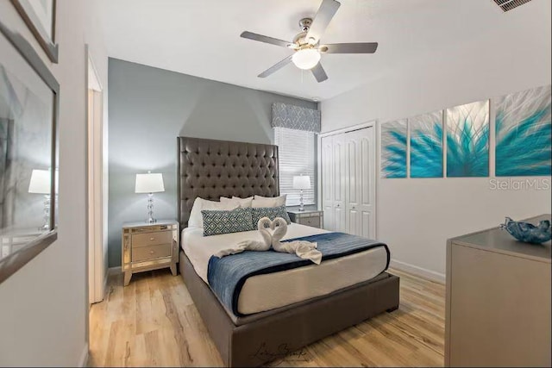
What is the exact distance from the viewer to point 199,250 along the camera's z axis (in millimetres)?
2258

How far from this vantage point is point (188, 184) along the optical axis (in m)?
3.34

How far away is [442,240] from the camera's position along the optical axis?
6.12ft

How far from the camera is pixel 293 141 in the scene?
4453 millimetres

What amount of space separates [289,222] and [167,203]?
5.48 feet

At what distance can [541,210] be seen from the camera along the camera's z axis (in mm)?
685

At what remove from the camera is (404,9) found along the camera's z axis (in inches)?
83.7

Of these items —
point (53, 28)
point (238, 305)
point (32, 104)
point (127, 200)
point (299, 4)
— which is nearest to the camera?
point (32, 104)

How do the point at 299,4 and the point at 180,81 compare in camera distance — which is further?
the point at 180,81

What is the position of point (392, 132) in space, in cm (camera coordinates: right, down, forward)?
(135, -60, 281)

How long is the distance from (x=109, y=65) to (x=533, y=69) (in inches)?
148

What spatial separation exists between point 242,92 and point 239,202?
1.81m

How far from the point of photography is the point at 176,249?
3.00 m

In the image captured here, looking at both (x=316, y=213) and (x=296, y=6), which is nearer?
(x=296, y=6)

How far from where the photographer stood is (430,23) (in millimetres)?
2275

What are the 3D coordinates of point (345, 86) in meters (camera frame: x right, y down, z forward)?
(1.11, -1.55, 3.87)

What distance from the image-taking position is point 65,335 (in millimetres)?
1154

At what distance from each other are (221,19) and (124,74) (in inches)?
63.4

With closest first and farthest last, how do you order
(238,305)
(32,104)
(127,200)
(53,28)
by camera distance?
(32,104), (53,28), (238,305), (127,200)

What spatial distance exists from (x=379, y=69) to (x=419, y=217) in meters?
2.03

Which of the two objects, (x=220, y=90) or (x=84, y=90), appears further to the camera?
(x=220, y=90)

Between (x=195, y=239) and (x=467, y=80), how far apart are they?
2518mm

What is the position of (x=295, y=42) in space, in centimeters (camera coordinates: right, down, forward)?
(18, -128, 220)
